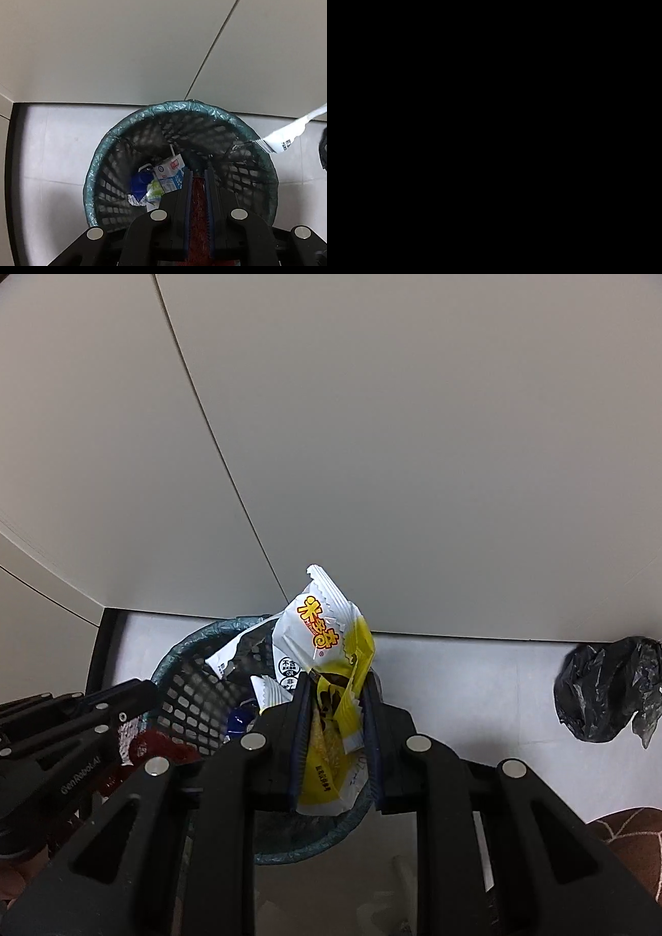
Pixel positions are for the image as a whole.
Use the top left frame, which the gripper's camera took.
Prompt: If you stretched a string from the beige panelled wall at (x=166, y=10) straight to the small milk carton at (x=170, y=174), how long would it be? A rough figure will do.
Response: They're about 0.34 m apart.

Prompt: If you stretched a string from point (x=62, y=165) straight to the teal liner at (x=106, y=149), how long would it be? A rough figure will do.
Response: They're about 0.32 m apart.

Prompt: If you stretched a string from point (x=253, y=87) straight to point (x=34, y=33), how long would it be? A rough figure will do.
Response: They're about 0.34 m apart.

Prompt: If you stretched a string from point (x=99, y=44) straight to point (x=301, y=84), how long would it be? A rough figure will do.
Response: They're about 0.32 m apart.

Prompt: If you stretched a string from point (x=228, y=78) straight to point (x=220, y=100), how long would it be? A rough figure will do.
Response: They're about 0.10 m apart.

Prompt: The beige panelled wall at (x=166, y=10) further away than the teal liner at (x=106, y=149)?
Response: No

